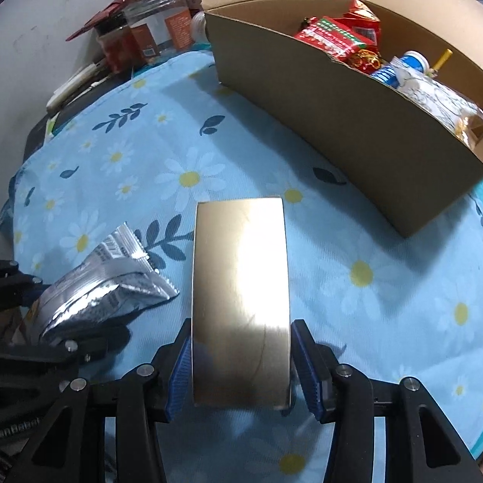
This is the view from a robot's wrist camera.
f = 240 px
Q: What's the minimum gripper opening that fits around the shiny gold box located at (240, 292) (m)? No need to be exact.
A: I'd estimate 0.04m.
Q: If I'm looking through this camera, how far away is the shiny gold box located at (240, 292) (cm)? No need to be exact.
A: It's about 9cm away.
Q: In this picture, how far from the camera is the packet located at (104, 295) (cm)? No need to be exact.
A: Around 10cm.
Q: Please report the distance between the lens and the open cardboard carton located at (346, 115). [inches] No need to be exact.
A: 4in, roughly.
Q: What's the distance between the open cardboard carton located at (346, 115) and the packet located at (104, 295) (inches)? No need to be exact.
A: ~6in
